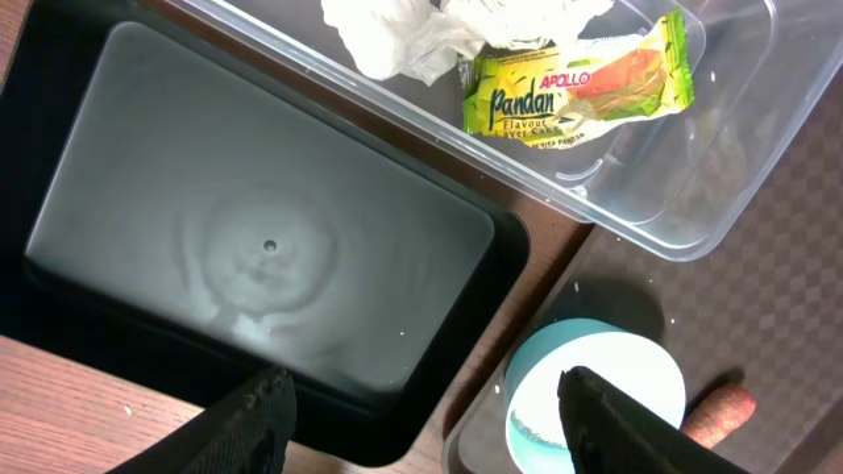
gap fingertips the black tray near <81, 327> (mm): 259
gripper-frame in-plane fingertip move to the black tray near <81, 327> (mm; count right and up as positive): (-205, -88)
